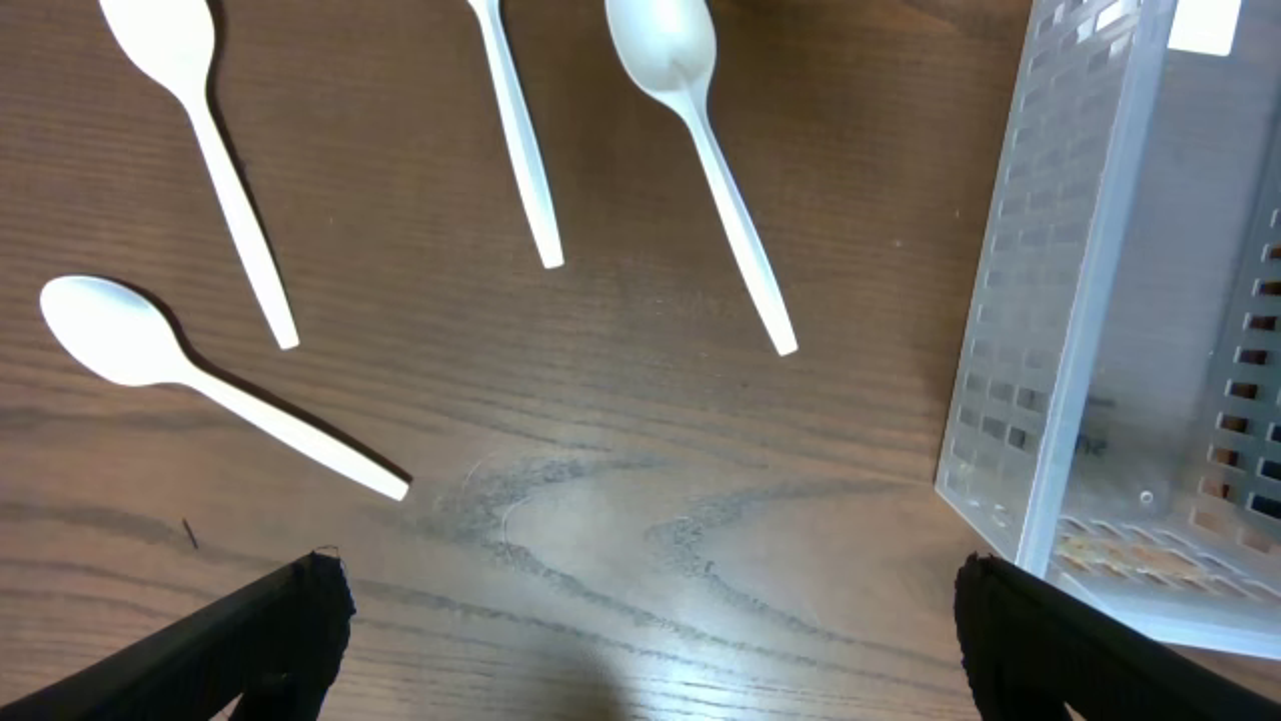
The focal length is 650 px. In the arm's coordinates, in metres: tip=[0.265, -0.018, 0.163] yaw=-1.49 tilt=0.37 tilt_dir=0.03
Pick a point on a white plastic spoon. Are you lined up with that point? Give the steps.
White plastic spoon: at (113, 331)
Going straight down, the gripper lands at: (635, 406)
Gap right in the picture ~ -0.215 m
Gap up in the picture ~ 0.029 m
Picture right, in the arm's axes = (cos(yaw), sin(yaw)) = (cos(-1.49), sin(-1.49)) = (0.081, -0.997)
Picture up, in the arm's axes = (-sin(yaw), cos(yaw)) = (0.997, 0.081)
Move = gap right * picture right + gap up * picture up = -0.215 * (0.081, -0.997) + 0.029 * (0.997, 0.081) = (0.011, 0.217) m
New position = tip + move = (0.265, -0.018) + (0.011, 0.217) = (0.276, 0.199) m
Distance to move = sqrt(0.011**2 + 0.217**2) = 0.217 m
Lined up (within 0.02 m)? 0.217 >= 0.02, so no
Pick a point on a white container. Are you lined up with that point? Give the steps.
White container: at (1109, 463)
Going straight down, the gripper lands at: (635, 406)
Gap right in the picture ~ 0.200 m
Gap up in the picture ~ -0.023 m
Picture right, in the arm's axes = (cos(yaw), sin(yaw)) = (cos(-1.49), sin(-1.49)) = (0.081, -0.997)
Picture up, in the arm's axes = (-sin(yaw), cos(yaw)) = (0.997, 0.081)
Move = gap right * picture right + gap up * picture up = 0.200 * (0.081, -0.997) + (-0.023) * (0.997, 0.081) = (-0.007, -0.201) m
New position = tip + move = (0.265, -0.018) + (-0.007, -0.201) = (0.258, -0.219) m
Distance to move = sqrt((-0.007)**2 + (-0.201)**2) = 0.201 m
Lined up (within 0.02 m)? 0.201 >= 0.02, so no
